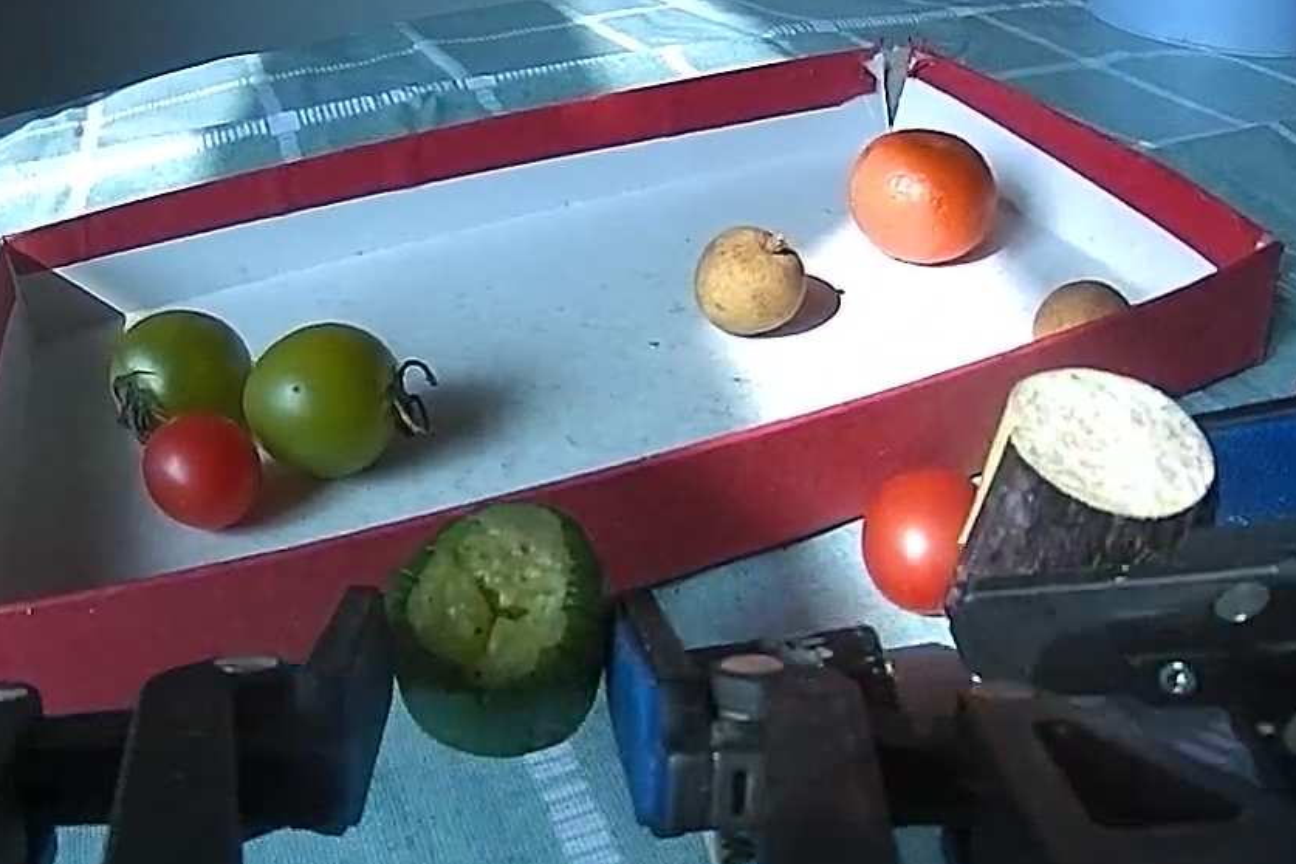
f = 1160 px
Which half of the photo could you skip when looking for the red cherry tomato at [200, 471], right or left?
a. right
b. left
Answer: a
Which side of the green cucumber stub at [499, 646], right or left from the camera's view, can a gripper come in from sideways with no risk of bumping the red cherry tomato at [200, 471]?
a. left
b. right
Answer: b
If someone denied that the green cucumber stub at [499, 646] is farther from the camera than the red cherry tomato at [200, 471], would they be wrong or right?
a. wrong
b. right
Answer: b
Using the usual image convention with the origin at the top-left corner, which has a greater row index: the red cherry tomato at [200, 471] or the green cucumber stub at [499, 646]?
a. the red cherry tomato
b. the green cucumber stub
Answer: b
